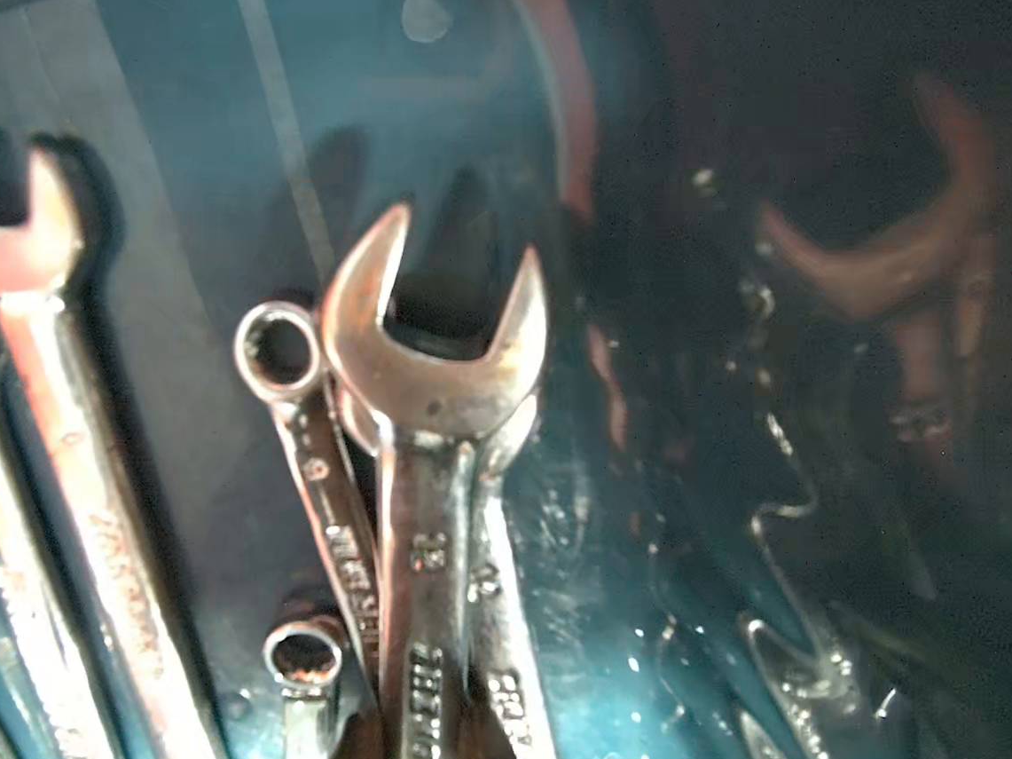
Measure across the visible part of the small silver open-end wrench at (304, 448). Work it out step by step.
Physical size ~ 5.5 cm
Endpoints: (265, 302), (364, 673)
Size in the image = sqrt((364 - 265)**2 + (673 - 302)**2) = 384 px
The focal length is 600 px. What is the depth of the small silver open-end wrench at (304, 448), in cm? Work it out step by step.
Depth = focal length * physical size / size in the image = 600 * 5.5 / 384 = 8.6 cm
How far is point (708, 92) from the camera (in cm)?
7.2
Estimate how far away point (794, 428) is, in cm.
8.5
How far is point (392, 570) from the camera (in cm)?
8.1
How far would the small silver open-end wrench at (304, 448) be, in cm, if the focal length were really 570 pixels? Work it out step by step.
Depth = focal length * physical size / size in the image = 570 * 5.5 / 384 = 8.2 cm
